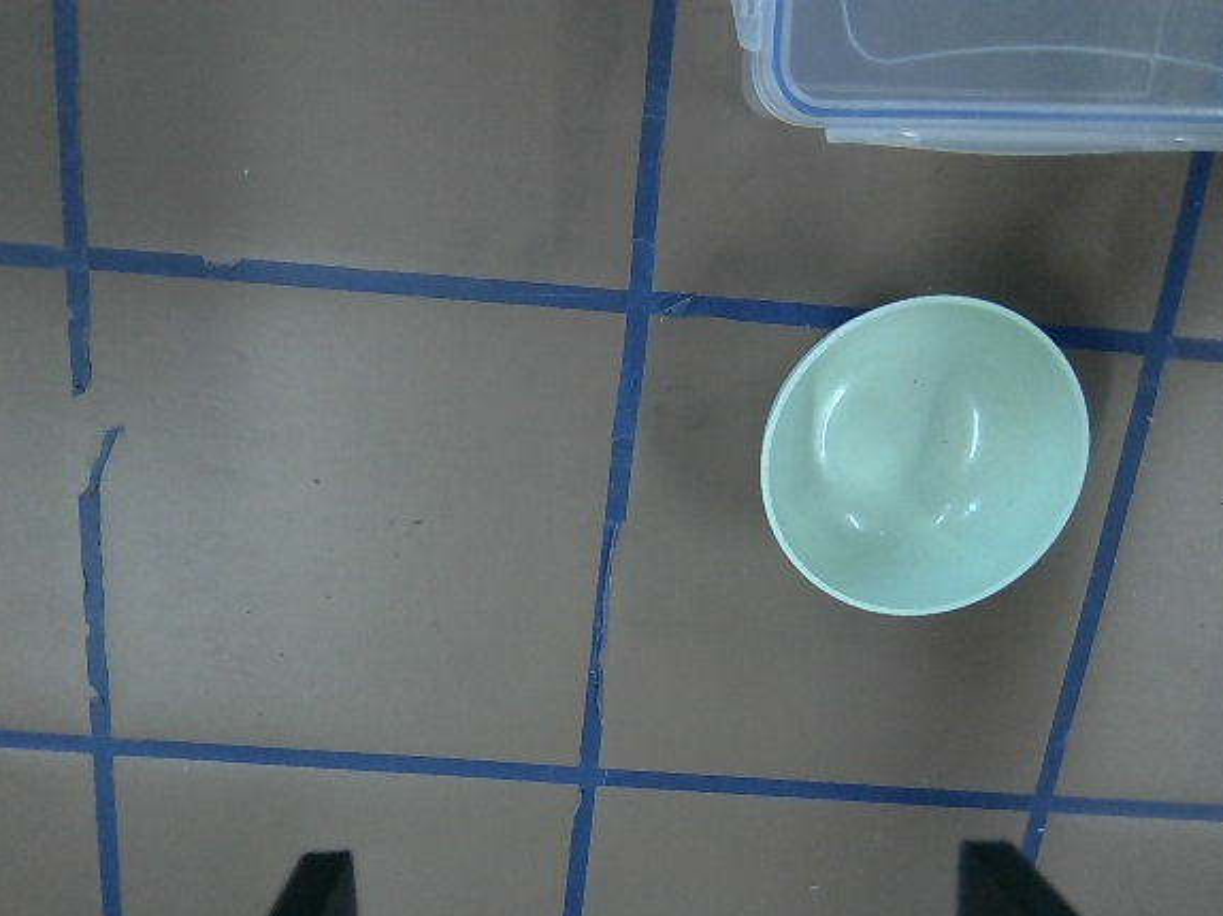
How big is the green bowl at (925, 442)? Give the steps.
Real span ≈ 13.4 cm
Edges: (761, 455), (1087, 455)
Apparent span = 1087 - 761 = 326 px
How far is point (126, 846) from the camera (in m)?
0.519
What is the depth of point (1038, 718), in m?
0.506
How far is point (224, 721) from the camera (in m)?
0.498
